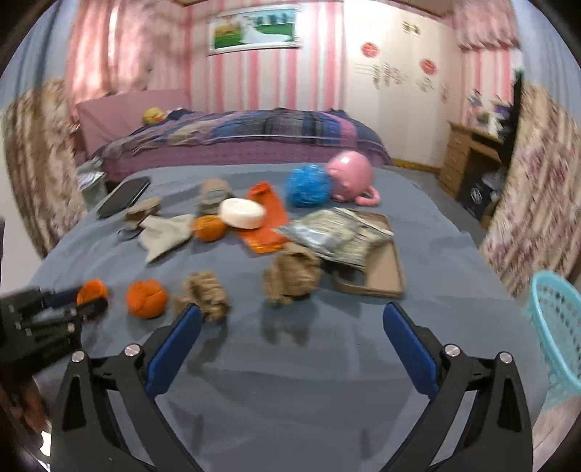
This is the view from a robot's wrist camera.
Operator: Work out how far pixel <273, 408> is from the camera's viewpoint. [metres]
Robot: 0.11 m
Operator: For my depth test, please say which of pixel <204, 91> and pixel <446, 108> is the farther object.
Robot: pixel <204, 91>
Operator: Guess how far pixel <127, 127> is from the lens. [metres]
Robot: 1.58 m
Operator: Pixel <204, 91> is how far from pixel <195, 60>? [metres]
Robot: 0.57 m
